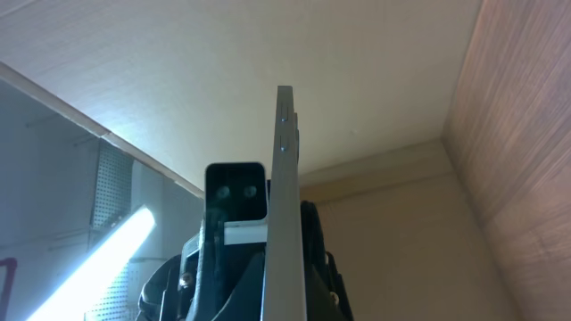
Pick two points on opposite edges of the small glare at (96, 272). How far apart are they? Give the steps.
Physical size ~ 17.0 cm
Edge pixels: (85, 261), (109, 285)
Apparent size = sqrt((109 - 85)**2 + (285 - 261)**2) = 34 px
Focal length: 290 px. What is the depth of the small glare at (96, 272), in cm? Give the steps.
Depth = focal length * physical size / apparent size = 290 * 17.0 / 34 = 145.0 cm
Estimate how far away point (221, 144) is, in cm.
72.4
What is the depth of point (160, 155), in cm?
72.8
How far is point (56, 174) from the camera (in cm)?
188.5
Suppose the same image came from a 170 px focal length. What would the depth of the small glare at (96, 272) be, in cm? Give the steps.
Depth = focal length * physical size / apparent size = 170 * 17.0 / 34 = 85.0 cm
